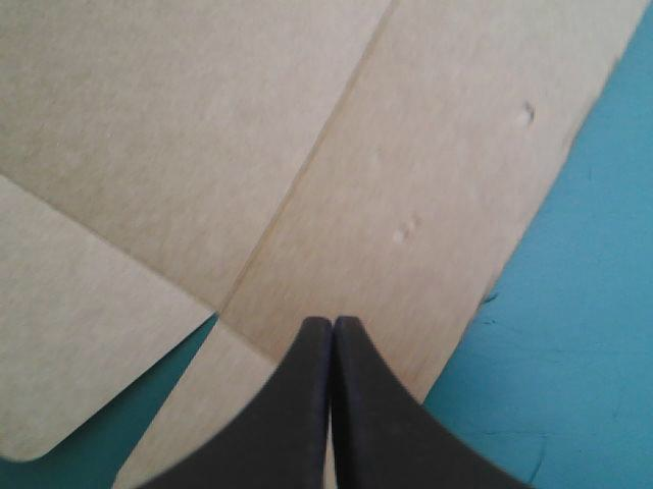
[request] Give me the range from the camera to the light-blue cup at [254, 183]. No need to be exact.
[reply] Not in this picture.
